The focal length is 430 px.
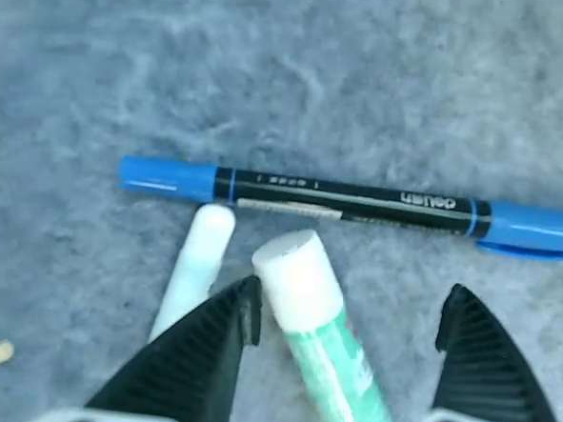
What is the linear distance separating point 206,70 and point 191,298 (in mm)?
63

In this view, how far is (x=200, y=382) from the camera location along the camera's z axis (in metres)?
0.088

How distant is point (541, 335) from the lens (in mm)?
140

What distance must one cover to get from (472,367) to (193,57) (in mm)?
99

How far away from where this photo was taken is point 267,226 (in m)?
0.126

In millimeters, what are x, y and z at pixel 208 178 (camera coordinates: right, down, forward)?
(-19, -9, 114)

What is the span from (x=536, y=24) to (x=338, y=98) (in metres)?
0.058

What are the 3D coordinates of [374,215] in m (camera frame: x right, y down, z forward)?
(0.026, 0.001, 0.118)

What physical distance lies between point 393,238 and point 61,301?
101 millimetres

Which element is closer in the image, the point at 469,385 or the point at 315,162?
the point at 469,385

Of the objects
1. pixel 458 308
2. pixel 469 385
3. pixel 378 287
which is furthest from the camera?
pixel 378 287

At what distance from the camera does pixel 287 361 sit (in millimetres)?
139

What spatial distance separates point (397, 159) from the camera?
0.123 m

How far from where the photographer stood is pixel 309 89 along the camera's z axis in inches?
4.58

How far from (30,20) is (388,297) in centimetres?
12.5

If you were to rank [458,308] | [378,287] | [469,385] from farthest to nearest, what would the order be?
[378,287] → [458,308] → [469,385]

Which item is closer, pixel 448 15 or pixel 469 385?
pixel 469 385

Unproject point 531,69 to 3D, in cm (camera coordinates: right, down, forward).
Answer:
(7.0, -4.0, 11.8)

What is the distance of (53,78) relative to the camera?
0.113m

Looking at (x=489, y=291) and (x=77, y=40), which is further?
(x=489, y=291)

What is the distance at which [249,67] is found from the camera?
0.374 feet

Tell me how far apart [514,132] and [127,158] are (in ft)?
0.357

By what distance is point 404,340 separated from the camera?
0.454 ft
